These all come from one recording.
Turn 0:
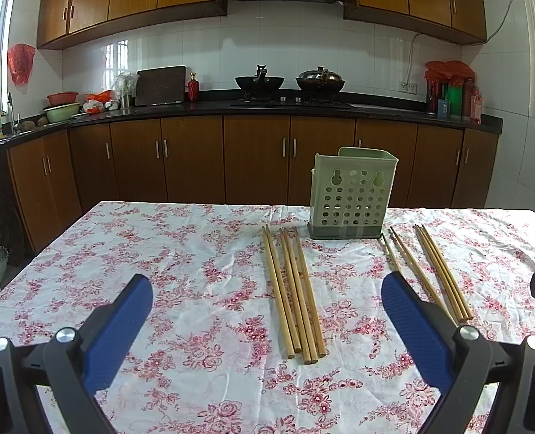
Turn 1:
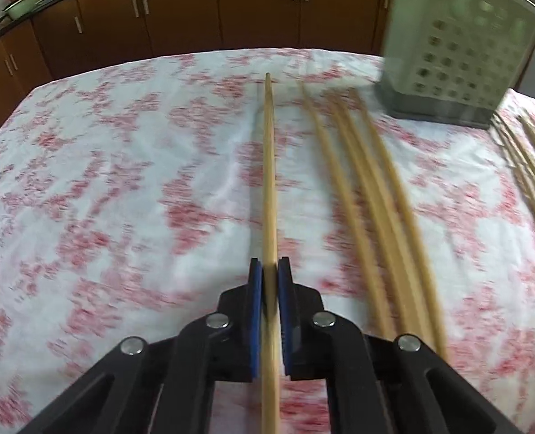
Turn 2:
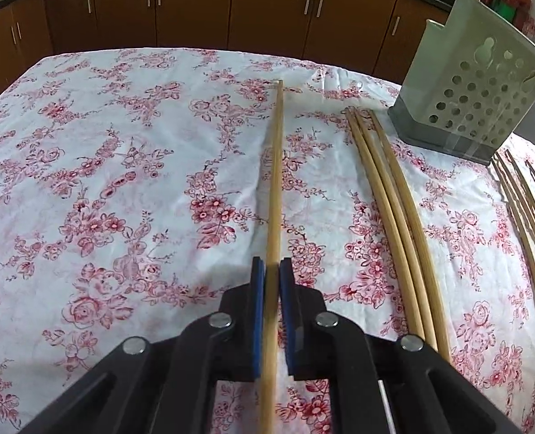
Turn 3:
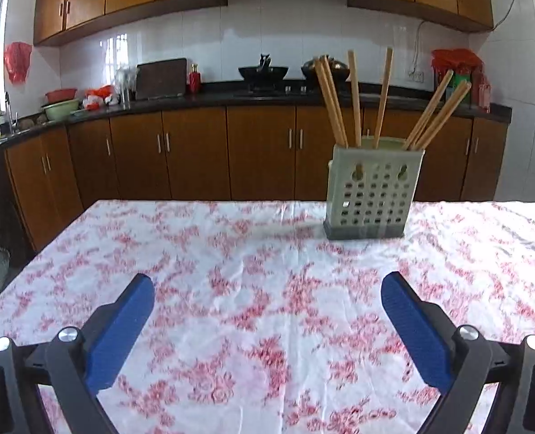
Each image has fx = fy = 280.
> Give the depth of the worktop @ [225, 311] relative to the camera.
Roughly 0.27 m.
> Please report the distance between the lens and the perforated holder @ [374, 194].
Roughly 0.36 m.
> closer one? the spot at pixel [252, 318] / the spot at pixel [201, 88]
The spot at pixel [252, 318].
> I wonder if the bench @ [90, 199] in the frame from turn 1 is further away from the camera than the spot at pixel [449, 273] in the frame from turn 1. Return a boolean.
True
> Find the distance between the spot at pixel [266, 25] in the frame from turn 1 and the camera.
Roughly 1.04 m.
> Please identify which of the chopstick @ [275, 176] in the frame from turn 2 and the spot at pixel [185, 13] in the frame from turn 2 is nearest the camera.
The chopstick @ [275, 176] in the frame from turn 2.
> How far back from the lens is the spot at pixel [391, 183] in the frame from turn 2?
Roughly 0.17 m.
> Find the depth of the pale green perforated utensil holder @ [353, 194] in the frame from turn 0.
Roughly 0.41 m.
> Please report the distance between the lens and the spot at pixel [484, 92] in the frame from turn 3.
Roughly 1.27 m.
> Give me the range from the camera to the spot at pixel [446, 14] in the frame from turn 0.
Roughly 1.21 m.
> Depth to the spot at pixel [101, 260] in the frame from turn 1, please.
Roughly 0.13 m.
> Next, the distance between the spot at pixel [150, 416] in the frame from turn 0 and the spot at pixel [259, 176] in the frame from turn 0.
Roughly 1.46 m.
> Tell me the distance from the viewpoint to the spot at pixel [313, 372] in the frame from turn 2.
Roughly 0.06 m.
